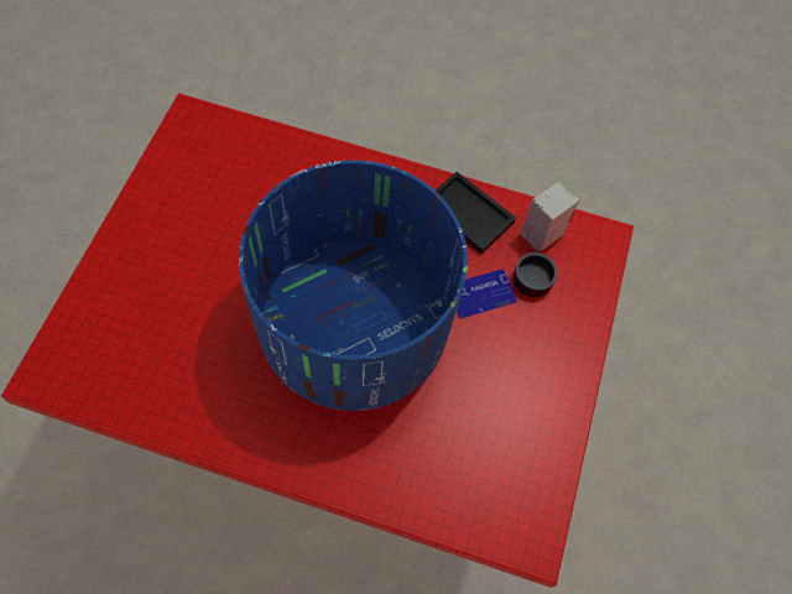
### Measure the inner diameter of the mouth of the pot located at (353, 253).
~24.9 cm

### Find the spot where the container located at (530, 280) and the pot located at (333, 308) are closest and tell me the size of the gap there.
~9.9 cm

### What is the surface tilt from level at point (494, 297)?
~0°

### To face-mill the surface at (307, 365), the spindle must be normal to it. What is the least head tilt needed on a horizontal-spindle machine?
~0°

